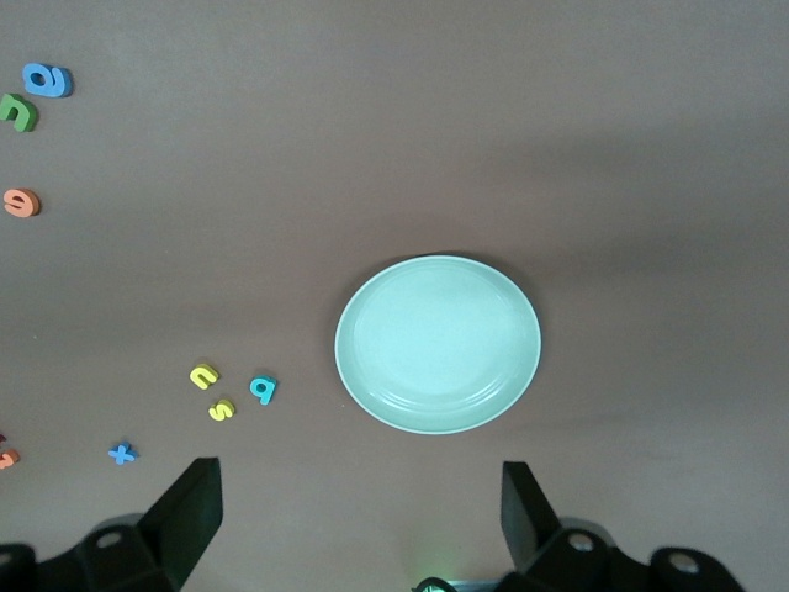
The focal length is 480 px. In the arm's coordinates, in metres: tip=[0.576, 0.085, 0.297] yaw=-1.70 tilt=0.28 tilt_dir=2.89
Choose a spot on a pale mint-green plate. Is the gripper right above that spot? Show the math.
Pale mint-green plate: at (437, 344)
Going straight down, the gripper lands at: (393, 237)
Error right in the picture ≈ 0.043 m
Error up in the picture ≈ -0.111 m
Picture right, in the arm's axes = (cos(yaw), sin(yaw)) = (cos(-1.70), sin(-1.70)) = (-0.129, -0.992)
Picture up, in the arm's axes = (-sin(yaw), cos(yaw)) = (0.992, -0.129)
Move = error right * picture right + error up * picture up = 0.043 * (-0.129, -0.992) + (-0.111) * (0.992, -0.129) = (-0.116, -0.028) m
Goal = tip + move = (0.576, 0.085) + (-0.116, -0.028) = (0.460, 0.057) m
Length of the move = sqrt((-0.116)^2 + (-0.028)^2) = 0.119 m
Lined up (within 0.02 m)? 0.119 >= 0.02, so no
